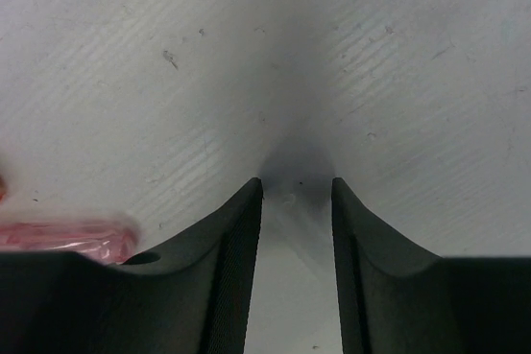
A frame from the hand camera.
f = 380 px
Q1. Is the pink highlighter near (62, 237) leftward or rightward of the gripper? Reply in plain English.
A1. Left, judging by the image.

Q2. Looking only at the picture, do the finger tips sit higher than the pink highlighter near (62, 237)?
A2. Yes.

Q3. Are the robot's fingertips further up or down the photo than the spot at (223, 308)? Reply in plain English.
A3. In the photo, the robot's fingertips appear further up.

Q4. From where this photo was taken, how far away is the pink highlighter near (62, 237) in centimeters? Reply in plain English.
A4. 15 cm.

